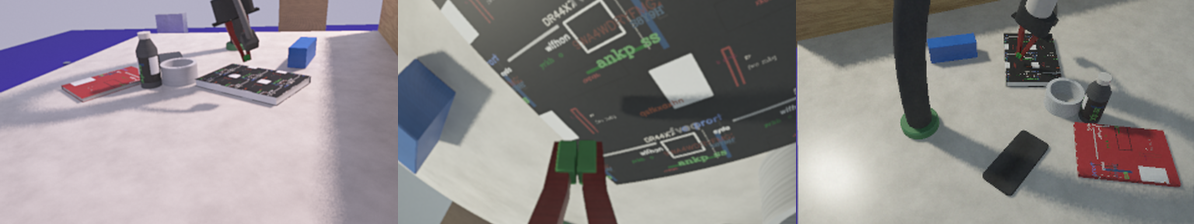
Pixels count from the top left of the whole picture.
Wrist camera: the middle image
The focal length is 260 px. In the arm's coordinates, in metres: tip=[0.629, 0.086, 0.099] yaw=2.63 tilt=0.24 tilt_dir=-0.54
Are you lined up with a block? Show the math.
Block: pixel (413, 114)
Spot straight below the gripper: (593, 108)
Error right in the image ≈ -0.135 m
Error up in the image ≈ -0.025 m
Image right, in the arm's axes = (cos(yaw), sin(yaw)) = (cos(2.63), sin(2.63)) = (-0.872, 0.490)
Image up, in the arm's axes = (-sin(yaw), cos(yaw)) = (-0.490, -0.872)
Move = error right × image right + error up × image up = -0.135 × (-0.872, 0.490) + (-0.025) × (-0.490, -0.872) = (0.130, -0.044) m
Goal = tip + move = (0.629, 0.086) + (0.130, -0.044) = (0.759, 0.042) m
Length of the move = √(0.130² + (-0.044)²) = 0.137 m
Lined up (within 0.02 m)? 0.137 ≥ 0.02, so no
